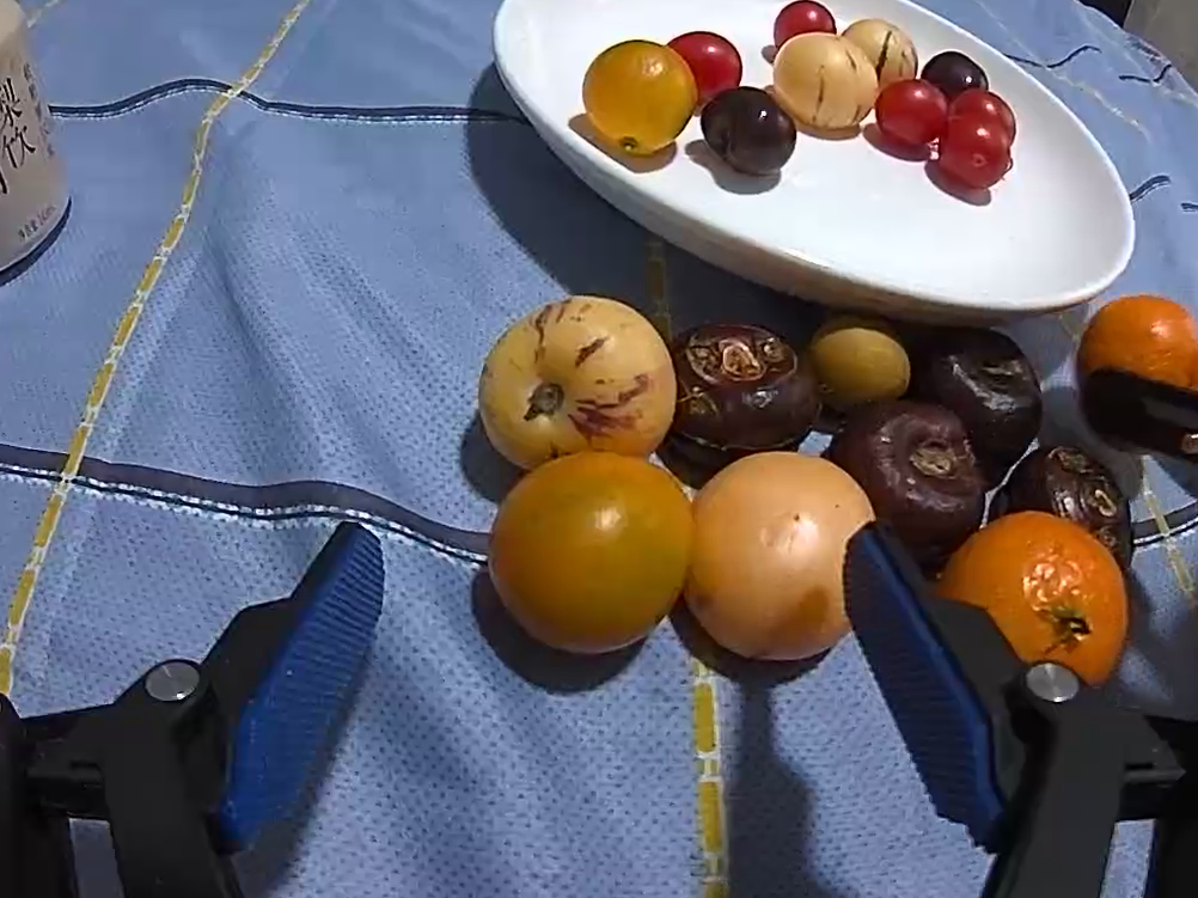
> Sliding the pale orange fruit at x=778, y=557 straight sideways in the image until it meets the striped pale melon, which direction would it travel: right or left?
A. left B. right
A. left
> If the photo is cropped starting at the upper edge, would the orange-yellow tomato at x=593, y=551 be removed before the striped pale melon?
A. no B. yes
A. no
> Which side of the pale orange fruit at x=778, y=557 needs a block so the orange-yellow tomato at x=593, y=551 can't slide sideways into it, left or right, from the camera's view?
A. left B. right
A. left
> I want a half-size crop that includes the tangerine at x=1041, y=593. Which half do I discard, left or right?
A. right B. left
B. left
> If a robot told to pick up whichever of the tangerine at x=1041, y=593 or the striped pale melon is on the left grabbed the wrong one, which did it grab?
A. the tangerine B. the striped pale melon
A. the tangerine
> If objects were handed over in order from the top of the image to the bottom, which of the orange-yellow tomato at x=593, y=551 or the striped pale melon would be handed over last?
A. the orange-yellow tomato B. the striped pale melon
A. the orange-yellow tomato
